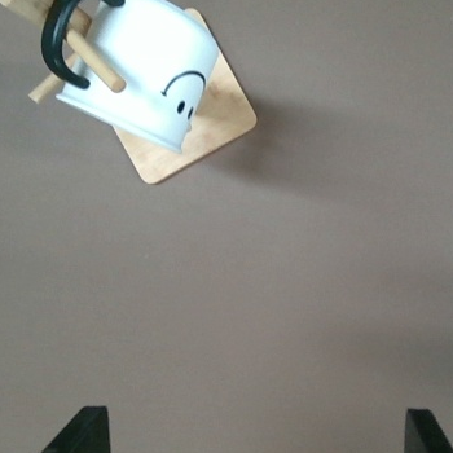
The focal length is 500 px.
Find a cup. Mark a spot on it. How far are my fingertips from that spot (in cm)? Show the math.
Where the fingertips would meet: at (257, 435), depth: about 16.4 cm
Cup: at (162, 52), depth: about 33.0 cm
Forward = object depth - fingertip depth = 33.0 - 16.4 = 16.6 cm
Right of the fingertips: about -7.3 cm
Down from the fingertips: about -19.0 cm
Total distance = sqrt(forward^2 + right^2 + down^2) = sqrt(16.6^2 + (-7.3)^2 + (-19.0)^2) = 26.3 cm
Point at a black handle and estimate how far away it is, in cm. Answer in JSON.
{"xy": [67, 0], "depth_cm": 29.6}
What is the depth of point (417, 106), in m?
0.601
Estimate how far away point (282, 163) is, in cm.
61.6
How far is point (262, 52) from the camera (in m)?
0.606
